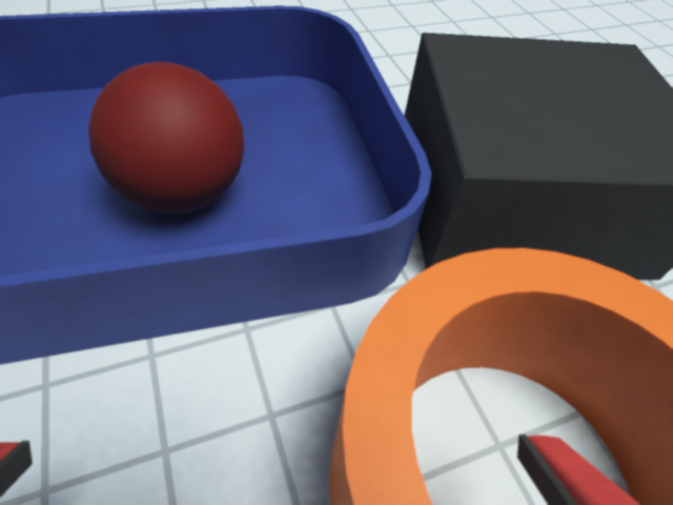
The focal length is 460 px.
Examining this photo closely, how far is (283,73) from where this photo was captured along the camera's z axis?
0.26 metres

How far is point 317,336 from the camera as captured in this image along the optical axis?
166mm

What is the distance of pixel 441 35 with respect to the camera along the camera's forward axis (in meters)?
0.20

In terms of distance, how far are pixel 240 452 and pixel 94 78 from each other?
0.20 metres

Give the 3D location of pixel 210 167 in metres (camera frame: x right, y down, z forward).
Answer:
(-0.044, -0.030, 0.164)

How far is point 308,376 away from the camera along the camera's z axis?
0.16 m

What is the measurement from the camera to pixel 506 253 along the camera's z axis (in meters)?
0.13

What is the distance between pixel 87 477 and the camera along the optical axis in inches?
5.23

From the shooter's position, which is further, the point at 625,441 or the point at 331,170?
the point at 331,170

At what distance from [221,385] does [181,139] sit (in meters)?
0.08

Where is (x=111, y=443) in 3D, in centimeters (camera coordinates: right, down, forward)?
(-6.7, 5.7, 13.9)

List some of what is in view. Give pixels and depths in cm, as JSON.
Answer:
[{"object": "tray", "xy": [285, 184], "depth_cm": 20.9}, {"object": "ball", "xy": [166, 138], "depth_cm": 15.3}, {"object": "box", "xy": [545, 149], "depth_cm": 15.5}]

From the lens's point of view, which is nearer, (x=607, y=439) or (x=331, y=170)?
(x=607, y=439)

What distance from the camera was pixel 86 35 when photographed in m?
0.22

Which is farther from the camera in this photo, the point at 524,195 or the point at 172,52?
the point at 172,52

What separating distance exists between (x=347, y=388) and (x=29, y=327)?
10.2 cm

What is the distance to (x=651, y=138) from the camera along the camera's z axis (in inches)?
6.45

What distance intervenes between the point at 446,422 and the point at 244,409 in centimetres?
6.5
